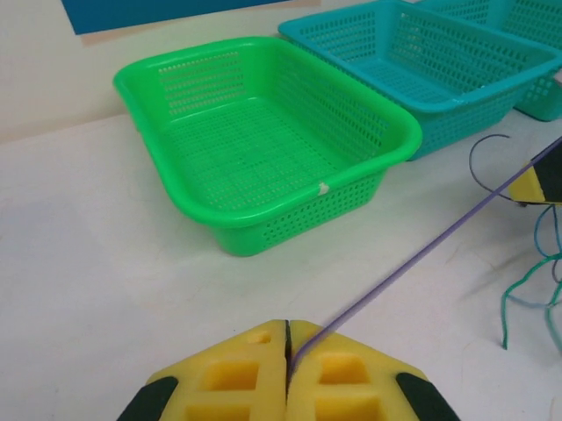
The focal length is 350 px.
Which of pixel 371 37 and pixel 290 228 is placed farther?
pixel 371 37

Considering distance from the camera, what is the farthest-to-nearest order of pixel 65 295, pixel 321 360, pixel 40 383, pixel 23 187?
pixel 23 187 → pixel 65 295 → pixel 40 383 → pixel 321 360

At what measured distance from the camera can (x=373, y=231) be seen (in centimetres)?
38.2

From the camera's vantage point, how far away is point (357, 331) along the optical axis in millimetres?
301

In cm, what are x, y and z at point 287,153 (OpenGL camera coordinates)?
(0.8, 7.9, -48.1)

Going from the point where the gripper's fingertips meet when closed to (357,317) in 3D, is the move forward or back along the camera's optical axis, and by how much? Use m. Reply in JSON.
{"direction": "forward", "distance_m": 0.217}

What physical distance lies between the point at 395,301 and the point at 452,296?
0.055 m

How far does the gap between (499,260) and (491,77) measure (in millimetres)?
321

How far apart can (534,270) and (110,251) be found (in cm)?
43.7

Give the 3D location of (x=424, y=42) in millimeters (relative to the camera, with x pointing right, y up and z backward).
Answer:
(253, 296, -605)

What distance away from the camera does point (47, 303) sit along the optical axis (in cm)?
32.8

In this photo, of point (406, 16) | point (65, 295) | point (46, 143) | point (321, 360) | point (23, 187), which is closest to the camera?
point (321, 360)

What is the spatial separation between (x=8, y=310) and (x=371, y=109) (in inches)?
16.86

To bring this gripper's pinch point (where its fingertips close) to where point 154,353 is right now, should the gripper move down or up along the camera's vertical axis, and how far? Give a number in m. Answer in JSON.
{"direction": "down", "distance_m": 0.087}

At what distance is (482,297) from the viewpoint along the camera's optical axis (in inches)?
12.62

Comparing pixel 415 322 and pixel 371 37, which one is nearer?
pixel 415 322

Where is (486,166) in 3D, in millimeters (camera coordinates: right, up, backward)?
(273, 59, -457)

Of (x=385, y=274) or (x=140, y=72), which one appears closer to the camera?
(x=385, y=274)

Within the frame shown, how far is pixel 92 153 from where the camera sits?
0.499 meters

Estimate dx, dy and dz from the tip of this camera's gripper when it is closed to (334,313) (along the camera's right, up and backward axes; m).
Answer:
(0.046, -0.059, -0.220)

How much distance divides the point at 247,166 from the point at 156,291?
203 mm

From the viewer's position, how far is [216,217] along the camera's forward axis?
27.0cm

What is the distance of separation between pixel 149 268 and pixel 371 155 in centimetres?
28.2

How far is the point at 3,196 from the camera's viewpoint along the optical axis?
0.439 metres

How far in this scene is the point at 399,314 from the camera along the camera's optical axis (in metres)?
0.311

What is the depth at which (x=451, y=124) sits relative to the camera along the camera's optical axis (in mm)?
431

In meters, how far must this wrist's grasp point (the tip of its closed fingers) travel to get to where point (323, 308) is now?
0.233
